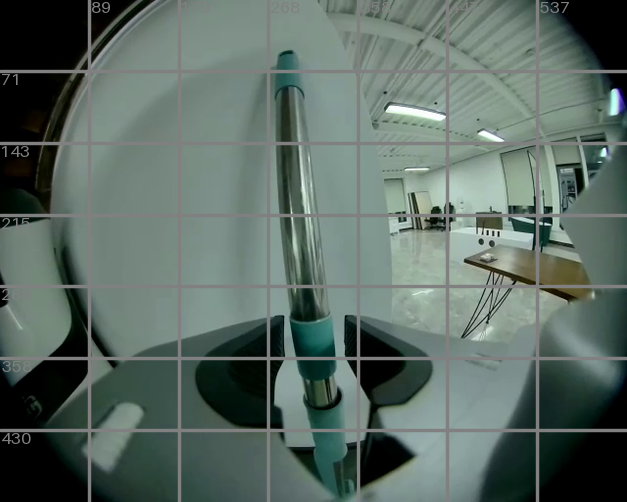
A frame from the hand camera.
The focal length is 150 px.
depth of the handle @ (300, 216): 7 cm
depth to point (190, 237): 10 cm
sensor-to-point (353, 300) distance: 12 cm
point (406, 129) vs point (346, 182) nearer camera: point (346, 182)
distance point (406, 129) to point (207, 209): 380 cm
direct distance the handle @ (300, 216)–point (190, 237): 10 cm
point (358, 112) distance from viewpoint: 10 cm
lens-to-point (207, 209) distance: 10 cm
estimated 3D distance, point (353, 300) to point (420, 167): 542 cm
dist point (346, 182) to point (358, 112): 7 cm
